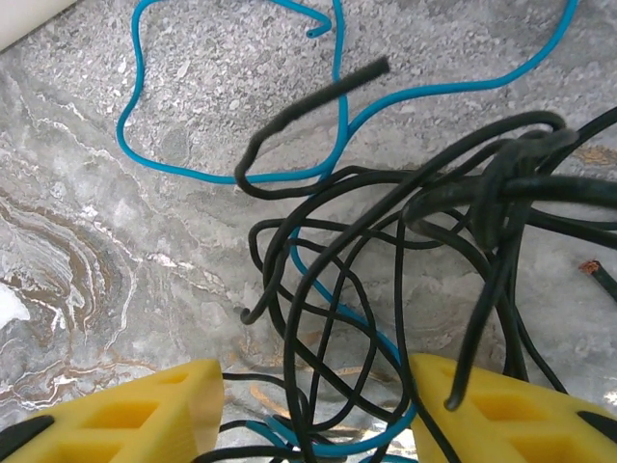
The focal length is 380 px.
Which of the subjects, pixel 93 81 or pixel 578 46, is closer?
pixel 578 46

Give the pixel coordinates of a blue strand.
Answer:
[193, 172]

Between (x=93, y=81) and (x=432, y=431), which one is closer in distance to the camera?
(x=432, y=431)

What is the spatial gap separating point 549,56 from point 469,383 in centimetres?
7.4

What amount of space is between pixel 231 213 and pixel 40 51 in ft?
0.297

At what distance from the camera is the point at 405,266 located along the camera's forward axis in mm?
97

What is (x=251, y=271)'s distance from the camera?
0.110m

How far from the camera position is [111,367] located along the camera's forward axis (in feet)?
0.425

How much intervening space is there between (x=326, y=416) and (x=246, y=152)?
0.078 m

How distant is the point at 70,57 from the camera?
0.124 meters

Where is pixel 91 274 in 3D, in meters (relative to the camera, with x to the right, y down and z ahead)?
(-0.075, 0.015, 0.129)

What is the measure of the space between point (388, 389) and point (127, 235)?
9.3 cm

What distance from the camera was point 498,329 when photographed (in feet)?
0.300

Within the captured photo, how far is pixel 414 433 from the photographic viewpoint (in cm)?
8.9

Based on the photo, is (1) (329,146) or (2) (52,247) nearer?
(1) (329,146)

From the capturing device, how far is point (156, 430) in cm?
6.1

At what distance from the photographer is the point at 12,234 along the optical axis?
139mm

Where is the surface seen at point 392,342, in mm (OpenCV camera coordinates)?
(22, 29, 100)
